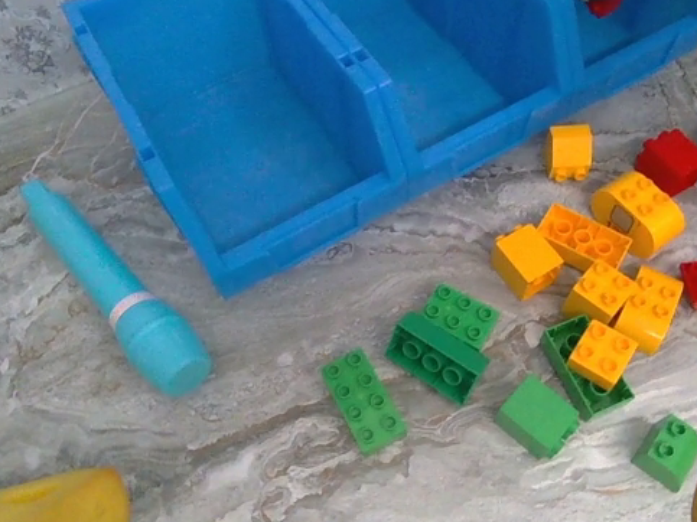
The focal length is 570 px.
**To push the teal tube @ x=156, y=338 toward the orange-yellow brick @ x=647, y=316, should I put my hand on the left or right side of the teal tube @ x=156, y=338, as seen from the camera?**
left

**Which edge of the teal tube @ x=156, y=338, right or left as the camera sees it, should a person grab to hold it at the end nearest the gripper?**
right

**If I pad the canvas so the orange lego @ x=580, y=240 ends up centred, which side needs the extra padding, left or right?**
right

